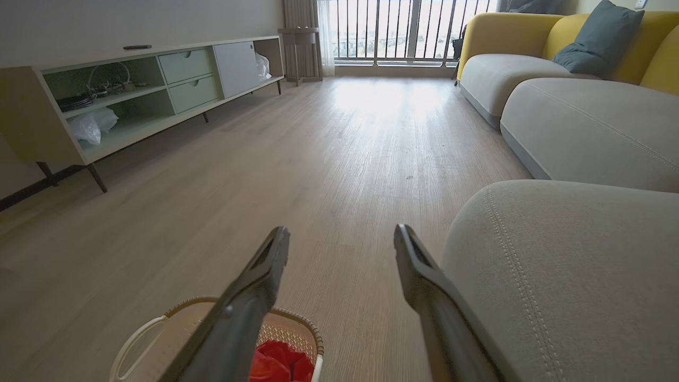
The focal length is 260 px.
What's the distance from my viewpoint to the spot at (496, 166)? Answer: 117.6 cm
Determine whether the spot at (113, 120) is located at a distance greater than 50 cm from the camera. Answer: Yes
Farther one, the spot at (91, 328) or the spot at (347, 35)? Answer: The spot at (347, 35)
Depth estimate for the spot at (76, 245), please. Answer: 82.0 cm
Say the depth of the spot at (208, 257). Answer: 76.2 cm
